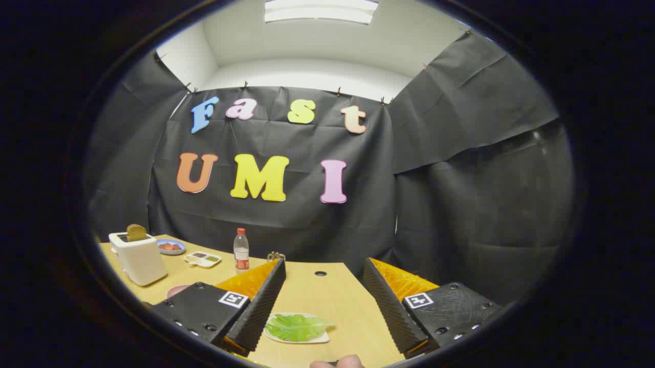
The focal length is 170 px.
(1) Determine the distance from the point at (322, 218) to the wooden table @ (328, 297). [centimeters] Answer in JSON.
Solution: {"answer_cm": 63.6}
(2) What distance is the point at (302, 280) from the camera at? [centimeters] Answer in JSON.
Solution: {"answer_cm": 52.8}
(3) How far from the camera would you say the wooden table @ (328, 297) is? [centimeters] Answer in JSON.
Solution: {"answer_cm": 41.3}
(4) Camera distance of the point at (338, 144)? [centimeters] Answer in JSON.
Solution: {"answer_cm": 113.7}
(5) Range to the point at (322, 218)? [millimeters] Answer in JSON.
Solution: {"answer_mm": 1021}
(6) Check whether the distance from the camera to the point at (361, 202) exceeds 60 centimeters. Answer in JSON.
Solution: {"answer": true}
